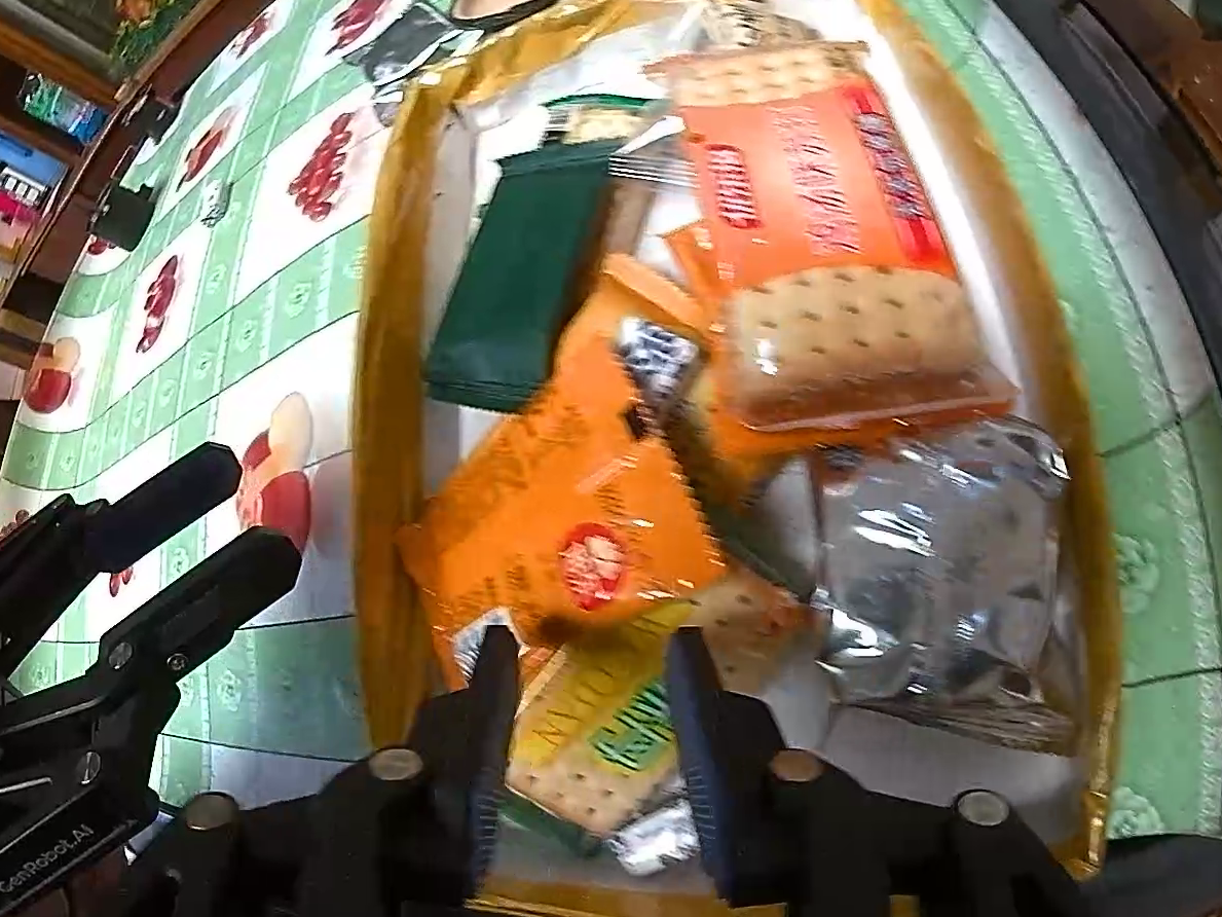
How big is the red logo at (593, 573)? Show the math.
Actual size ≈ 1.9 cm
Endpoints: (593, 522), (593, 609)
Apparent size = 609 - 522 = 87 px
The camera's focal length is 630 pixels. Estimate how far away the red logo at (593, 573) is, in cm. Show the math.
Distance = focal length * actual size / apparent size = 630 * 1.9 / 87 = 13.8 cm
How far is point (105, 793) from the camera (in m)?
0.081
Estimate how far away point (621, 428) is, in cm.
13.8
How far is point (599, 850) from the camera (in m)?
0.162
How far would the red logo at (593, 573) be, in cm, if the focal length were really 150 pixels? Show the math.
Distance = focal length * actual size / apparent size = 150 * 1.9 / 87 = 3.3 cm
